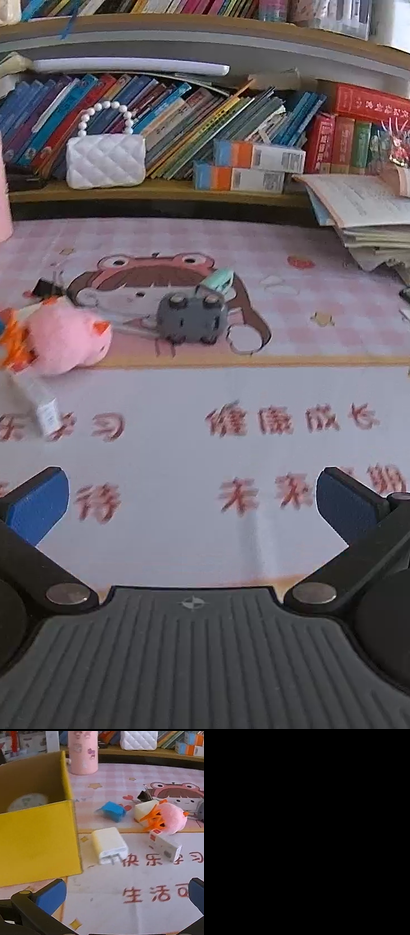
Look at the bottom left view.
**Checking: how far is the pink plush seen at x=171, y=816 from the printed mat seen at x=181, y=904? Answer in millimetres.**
141 mm

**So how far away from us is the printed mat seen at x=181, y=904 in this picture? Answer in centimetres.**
24.5 cm

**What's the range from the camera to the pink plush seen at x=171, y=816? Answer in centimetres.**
31.7 cm

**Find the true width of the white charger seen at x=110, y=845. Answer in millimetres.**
47 mm

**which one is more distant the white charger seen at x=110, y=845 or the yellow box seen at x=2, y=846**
the white charger

